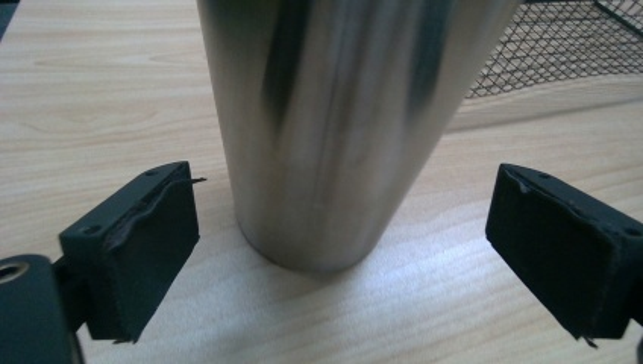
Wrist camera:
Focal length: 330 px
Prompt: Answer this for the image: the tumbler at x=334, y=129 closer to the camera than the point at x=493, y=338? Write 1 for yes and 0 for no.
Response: 1

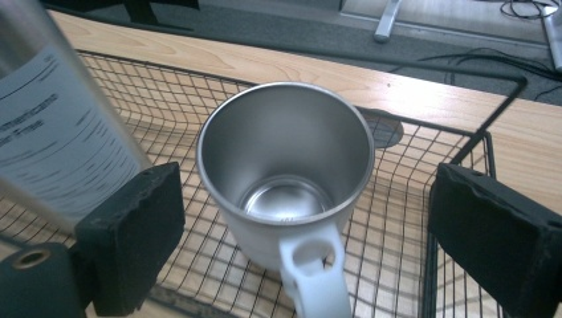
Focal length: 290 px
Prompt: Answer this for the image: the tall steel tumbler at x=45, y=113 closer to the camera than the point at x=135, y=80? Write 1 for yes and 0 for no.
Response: 1

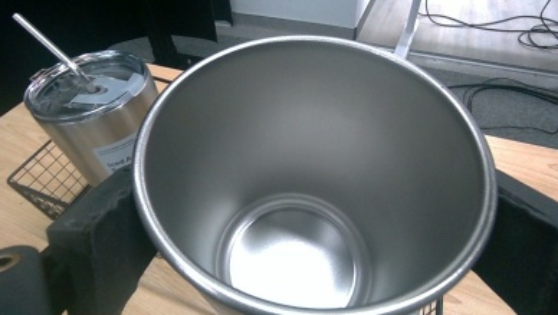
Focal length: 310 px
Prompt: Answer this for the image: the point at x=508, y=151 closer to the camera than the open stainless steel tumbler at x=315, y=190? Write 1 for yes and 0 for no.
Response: 0

